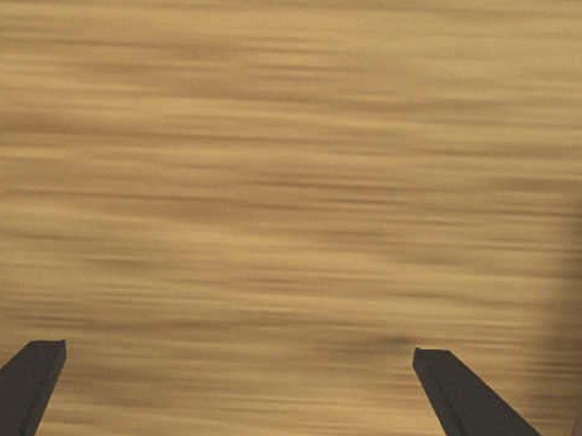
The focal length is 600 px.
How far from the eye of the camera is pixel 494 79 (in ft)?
0.446

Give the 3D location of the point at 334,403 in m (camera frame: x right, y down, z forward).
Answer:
(0.012, 0.051, 0.164)

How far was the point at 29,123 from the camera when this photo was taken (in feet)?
0.431

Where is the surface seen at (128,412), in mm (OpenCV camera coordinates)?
(-45, 54, 161)

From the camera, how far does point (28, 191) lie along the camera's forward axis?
0.137 m

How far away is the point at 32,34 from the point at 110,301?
65 mm

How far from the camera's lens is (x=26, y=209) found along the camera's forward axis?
0.454 ft

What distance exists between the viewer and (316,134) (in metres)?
0.137

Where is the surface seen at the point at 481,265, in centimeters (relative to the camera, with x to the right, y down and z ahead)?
(4.6, 1.2, 15.2)

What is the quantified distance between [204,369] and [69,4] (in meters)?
0.095

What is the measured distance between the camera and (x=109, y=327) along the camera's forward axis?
15.1cm

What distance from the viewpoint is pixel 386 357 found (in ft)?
0.523

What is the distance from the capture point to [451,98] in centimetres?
13.7

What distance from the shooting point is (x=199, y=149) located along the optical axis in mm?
136
